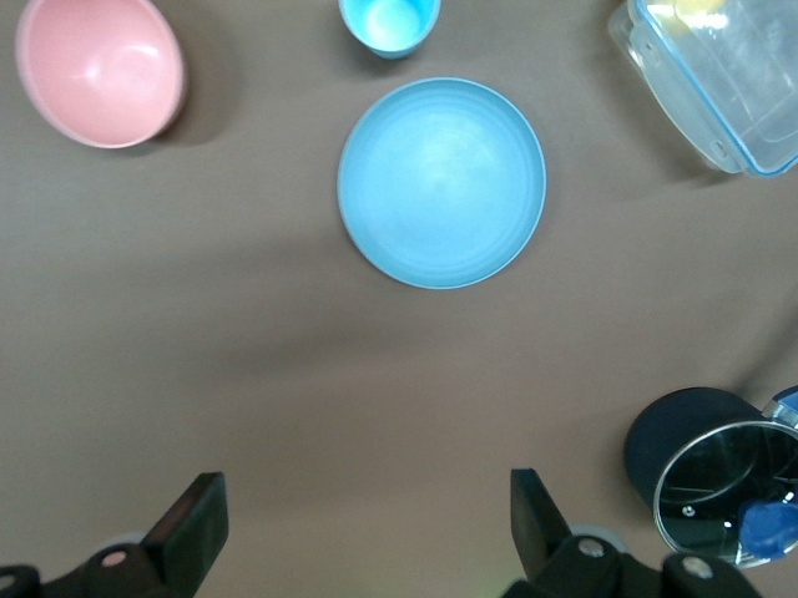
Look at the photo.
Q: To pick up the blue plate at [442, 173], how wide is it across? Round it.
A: ~8in
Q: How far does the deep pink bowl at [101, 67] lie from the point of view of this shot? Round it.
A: ~18in
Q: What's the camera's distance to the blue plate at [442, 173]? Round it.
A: ~19in
